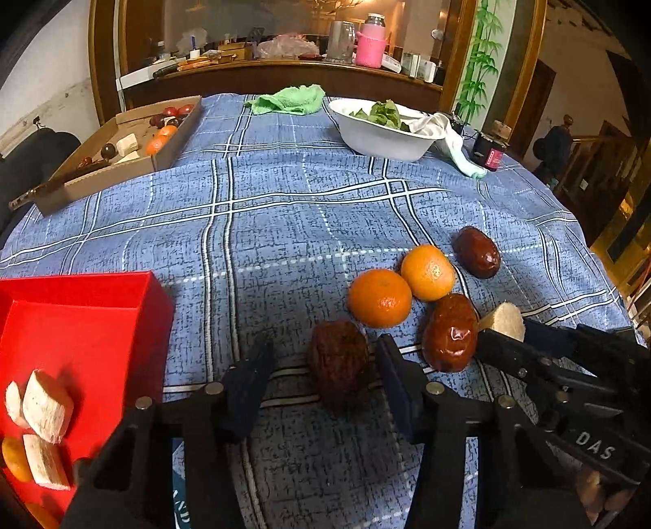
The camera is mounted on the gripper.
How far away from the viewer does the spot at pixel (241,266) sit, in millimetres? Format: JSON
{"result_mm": 153}

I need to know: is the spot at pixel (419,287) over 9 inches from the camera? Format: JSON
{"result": false}

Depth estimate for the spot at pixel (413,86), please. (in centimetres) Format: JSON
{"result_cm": 55.4}

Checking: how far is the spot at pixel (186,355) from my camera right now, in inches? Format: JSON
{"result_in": 4.6}

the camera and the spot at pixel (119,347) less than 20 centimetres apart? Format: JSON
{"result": true}

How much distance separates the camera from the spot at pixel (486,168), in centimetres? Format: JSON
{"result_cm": 34.2}

